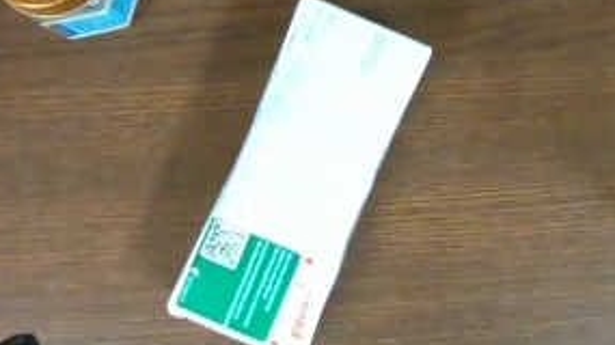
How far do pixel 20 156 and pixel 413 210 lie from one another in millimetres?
152

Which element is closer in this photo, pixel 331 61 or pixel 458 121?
pixel 331 61

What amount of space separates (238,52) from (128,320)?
11.0 centimetres

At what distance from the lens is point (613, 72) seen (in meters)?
0.269

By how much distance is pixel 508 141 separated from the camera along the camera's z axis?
272 mm

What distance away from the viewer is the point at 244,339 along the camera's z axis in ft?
0.819

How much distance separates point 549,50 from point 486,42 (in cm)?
2.6

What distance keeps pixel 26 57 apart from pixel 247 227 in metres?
0.114

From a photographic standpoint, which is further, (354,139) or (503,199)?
(503,199)

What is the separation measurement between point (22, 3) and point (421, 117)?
14.5cm

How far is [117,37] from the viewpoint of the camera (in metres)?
0.282

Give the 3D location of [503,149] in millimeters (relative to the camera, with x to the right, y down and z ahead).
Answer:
(78, -9, 272)

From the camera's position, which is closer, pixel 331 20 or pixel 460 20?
pixel 331 20

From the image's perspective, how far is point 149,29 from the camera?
28.1 centimetres

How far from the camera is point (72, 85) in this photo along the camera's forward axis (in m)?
0.283

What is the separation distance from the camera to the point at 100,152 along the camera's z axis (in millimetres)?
282

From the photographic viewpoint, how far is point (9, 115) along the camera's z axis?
0.284 m

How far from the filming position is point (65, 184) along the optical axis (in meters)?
0.282

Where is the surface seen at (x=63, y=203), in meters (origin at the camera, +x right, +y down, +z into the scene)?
(-0.091, 0.011, 0.282)

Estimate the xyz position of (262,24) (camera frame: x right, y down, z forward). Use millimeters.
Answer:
(-17, -59, 278)

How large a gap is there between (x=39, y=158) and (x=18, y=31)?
5.0cm
